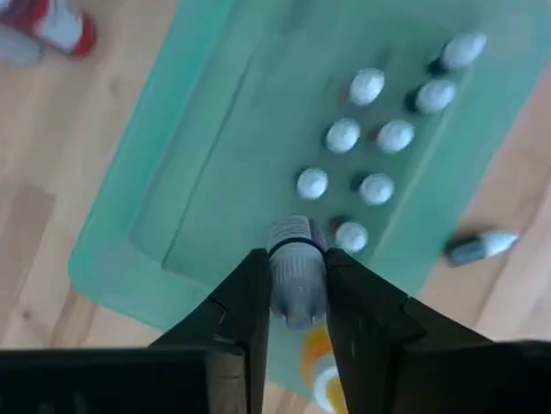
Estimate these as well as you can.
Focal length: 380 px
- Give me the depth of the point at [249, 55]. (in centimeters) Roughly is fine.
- 26 centimeters.
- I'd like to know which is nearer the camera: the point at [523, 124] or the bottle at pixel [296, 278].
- The bottle at pixel [296, 278].
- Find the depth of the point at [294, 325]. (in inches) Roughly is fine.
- 4 inches.
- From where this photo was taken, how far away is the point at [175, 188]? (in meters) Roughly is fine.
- 0.27 meters.
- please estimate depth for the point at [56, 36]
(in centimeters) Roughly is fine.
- 22 centimeters.
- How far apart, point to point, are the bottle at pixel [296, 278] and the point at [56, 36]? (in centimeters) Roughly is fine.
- 21 centimeters.
